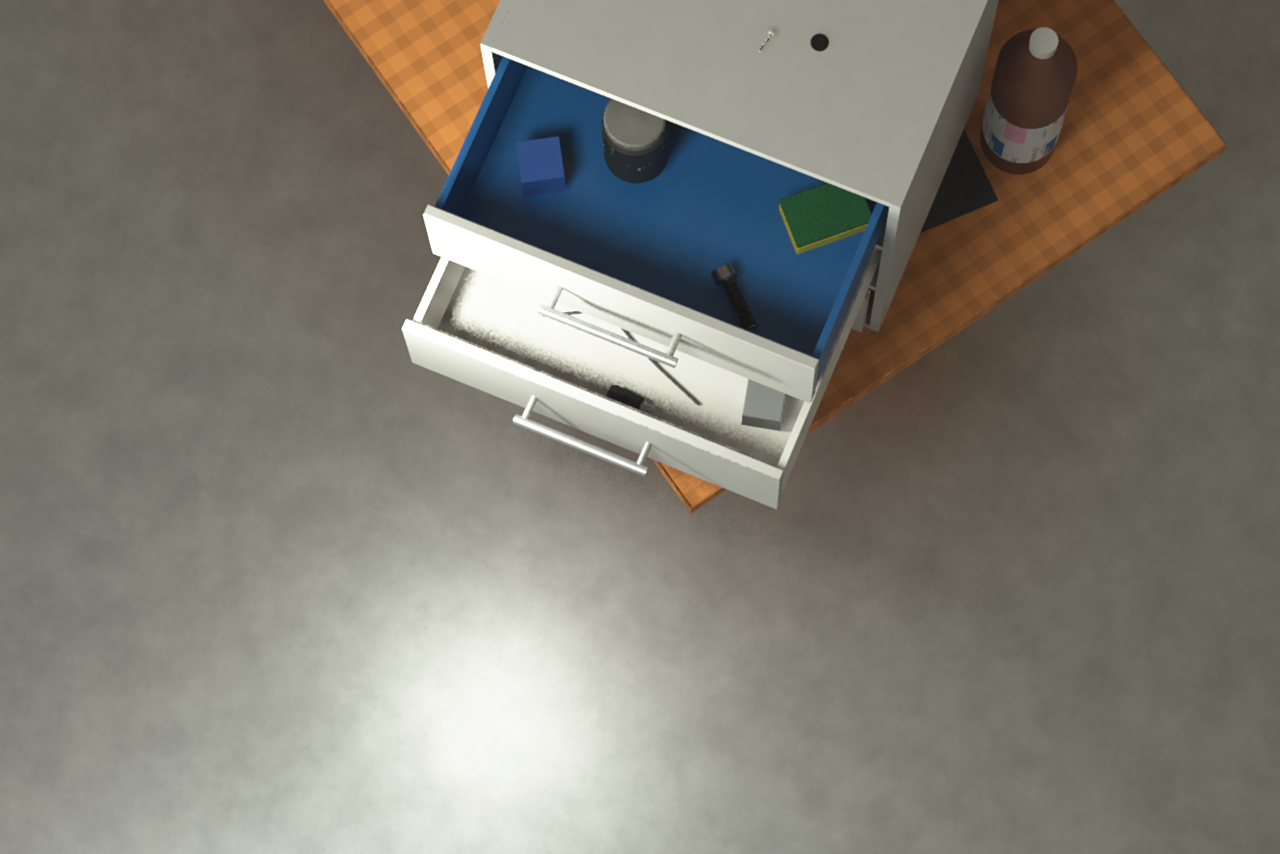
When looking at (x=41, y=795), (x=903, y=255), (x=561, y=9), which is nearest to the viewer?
(x=561, y=9)

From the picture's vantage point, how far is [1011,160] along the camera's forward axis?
385.7 centimetres

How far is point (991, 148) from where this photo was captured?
3.863 m

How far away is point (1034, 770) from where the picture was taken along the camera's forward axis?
4449 millimetres

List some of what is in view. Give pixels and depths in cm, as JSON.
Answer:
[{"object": "sponge", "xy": [823, 216], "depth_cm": 354.1}, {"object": "bottle", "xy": [1028, 100], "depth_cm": 367.2}]

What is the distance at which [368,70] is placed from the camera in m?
4.715

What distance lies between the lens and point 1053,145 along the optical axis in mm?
3854

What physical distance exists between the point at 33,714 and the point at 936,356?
4.272 feet

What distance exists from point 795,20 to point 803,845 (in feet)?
4.458

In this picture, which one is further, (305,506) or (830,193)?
(305,506)

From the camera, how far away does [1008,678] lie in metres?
4.481

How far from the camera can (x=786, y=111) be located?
344.9cm

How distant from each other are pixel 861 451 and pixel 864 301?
2.807 feet

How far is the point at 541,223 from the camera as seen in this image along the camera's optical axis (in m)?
3.574

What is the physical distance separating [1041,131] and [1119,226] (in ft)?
2.957

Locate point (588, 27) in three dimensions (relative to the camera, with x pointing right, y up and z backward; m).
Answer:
(-0.053, 0.410, -3.477)

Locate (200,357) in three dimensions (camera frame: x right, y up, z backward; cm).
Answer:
(-59.9, 9.5, -461.3)

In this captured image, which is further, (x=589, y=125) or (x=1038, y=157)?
(x=1038, y=157)
